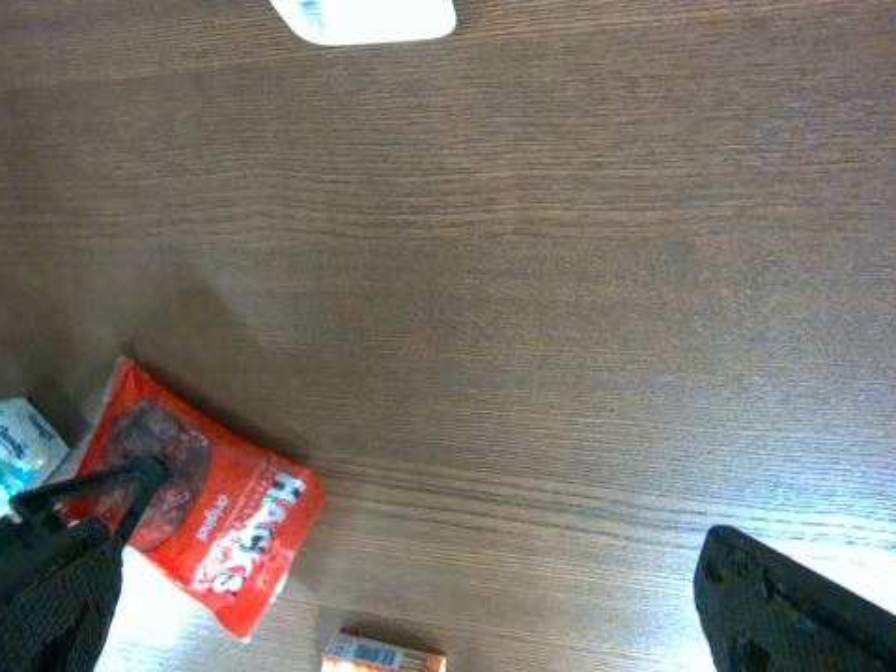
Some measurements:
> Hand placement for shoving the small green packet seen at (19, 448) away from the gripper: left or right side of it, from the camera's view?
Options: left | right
right
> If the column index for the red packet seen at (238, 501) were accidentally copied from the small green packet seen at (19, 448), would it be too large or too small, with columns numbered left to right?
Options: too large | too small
too small
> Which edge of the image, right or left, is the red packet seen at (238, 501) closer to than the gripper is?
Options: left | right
left
